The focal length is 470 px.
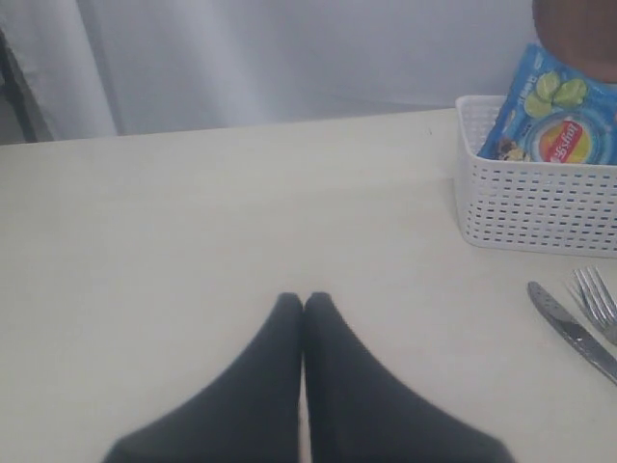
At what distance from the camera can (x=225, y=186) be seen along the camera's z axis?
0.552 m

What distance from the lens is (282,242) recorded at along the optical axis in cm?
45.8

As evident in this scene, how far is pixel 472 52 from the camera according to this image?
0.937 meters

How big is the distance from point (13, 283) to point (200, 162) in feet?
0.825

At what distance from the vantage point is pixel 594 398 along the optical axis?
306 mm

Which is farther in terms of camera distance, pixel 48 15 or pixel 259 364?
pixel 48 15

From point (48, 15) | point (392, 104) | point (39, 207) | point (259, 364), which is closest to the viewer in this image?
point (259, 364)

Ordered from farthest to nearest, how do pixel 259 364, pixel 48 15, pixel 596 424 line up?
pixel 48 15
pixel 596 424
pixel 259 364

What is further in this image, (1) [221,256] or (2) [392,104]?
(2) [392,104]

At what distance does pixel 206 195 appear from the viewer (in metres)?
0.537

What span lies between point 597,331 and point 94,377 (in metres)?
0.364

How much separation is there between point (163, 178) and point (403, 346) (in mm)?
360

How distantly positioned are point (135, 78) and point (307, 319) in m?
0.932

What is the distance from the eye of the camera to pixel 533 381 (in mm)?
320

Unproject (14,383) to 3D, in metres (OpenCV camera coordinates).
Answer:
(-0.206, 0.122, 0.338)

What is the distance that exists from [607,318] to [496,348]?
93 mm

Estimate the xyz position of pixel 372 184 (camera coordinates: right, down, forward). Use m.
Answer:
(0.075, -0.029, 0.540)

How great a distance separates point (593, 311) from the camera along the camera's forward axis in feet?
1.200

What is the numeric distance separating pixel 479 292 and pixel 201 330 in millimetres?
226

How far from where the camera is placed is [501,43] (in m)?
0.927

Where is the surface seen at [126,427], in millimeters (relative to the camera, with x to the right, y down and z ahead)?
(-115, 139, 306)

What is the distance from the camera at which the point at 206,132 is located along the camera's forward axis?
68.4 cm

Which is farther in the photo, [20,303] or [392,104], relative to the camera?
[392,104]
